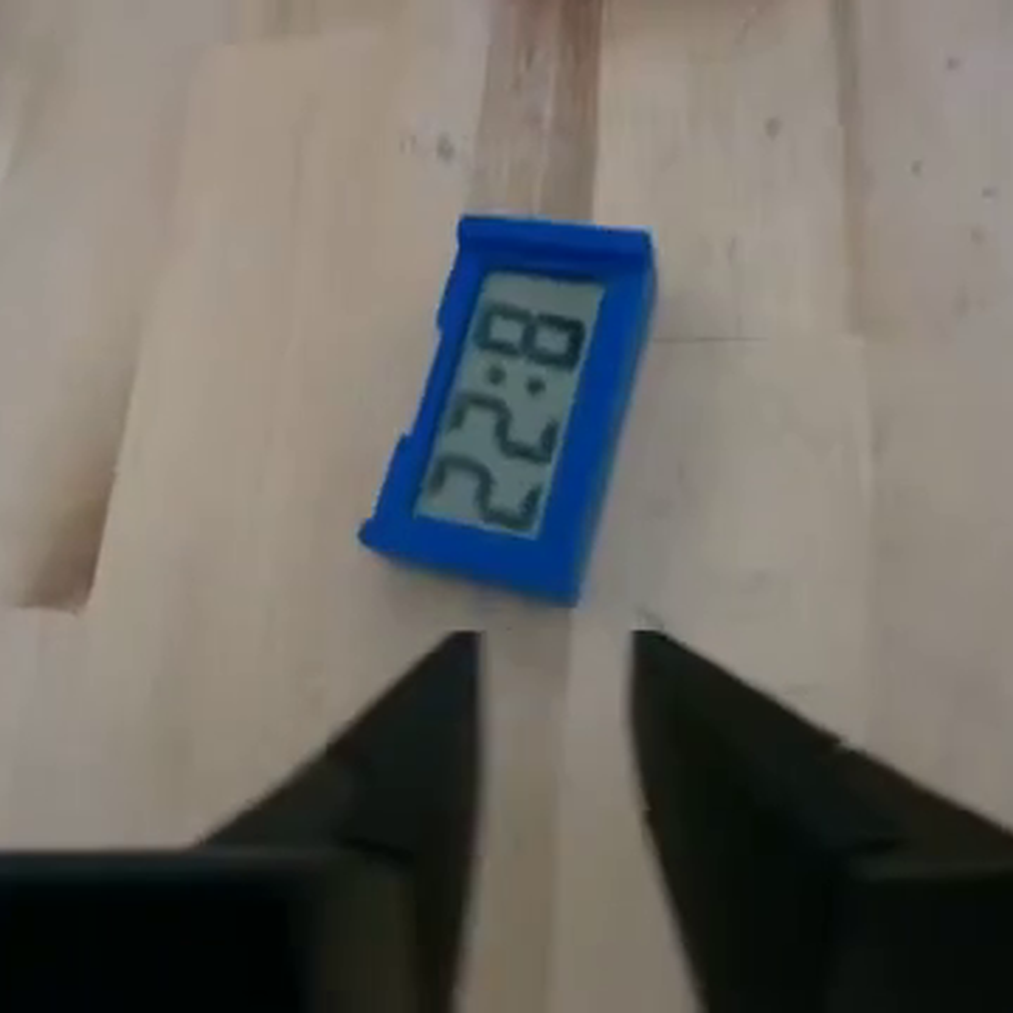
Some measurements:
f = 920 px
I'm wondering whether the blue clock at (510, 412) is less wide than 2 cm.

No.

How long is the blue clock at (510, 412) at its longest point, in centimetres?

Roughly 6.3 cm at its longest.

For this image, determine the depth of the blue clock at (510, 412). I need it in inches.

Roughly 6.1 in.

